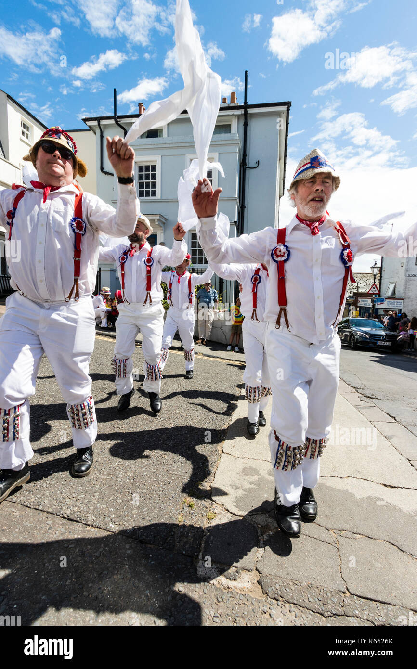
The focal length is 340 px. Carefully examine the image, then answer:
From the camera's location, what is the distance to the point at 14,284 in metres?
2.40

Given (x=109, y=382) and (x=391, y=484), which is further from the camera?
(x=109, y=382)

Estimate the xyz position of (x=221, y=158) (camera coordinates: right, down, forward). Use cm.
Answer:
(57, -787, 1509)

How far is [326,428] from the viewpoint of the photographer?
2.25m

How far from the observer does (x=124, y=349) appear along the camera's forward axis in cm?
403

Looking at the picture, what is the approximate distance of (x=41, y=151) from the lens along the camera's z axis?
2.42 meters

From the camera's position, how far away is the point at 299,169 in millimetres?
2258

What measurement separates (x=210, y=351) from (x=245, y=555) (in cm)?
737

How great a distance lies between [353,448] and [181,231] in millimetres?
2764

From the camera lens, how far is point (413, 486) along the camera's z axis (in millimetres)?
2768

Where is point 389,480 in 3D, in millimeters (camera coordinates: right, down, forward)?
(1534, 1236, 2863)

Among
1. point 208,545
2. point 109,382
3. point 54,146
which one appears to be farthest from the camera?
point 109,382

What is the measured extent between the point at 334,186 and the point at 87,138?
23.2 m

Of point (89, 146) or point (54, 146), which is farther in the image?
point (89, 146)

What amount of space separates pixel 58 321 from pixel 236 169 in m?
14.8

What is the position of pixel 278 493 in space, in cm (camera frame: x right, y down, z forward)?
(46, 104, 220)

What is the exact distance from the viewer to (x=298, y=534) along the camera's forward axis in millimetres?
2045

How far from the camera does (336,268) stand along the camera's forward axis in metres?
2.11

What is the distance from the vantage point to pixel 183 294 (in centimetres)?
615

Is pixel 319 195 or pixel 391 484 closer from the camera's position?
pixel 319 195

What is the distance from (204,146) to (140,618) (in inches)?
91.7

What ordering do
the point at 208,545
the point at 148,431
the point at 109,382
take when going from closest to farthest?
1. the point at 208,545
2. the point at 148,431
3. the point at 109,382

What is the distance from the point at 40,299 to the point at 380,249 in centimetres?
235
